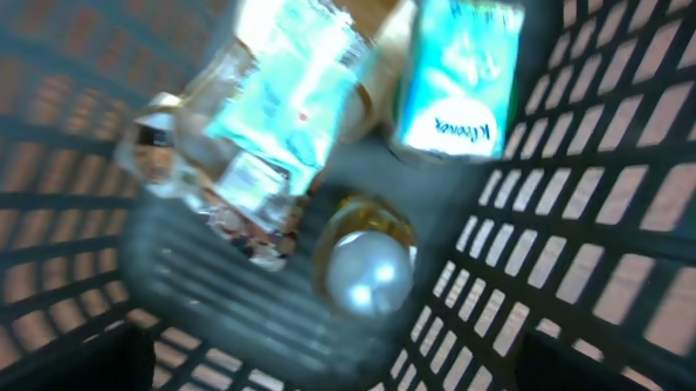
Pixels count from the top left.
The Kleenex tissue pack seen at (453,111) is positioned to the gripper's right.
The approach depth from the fingertips to the Kleenex tissue pack is about 11.4cm.
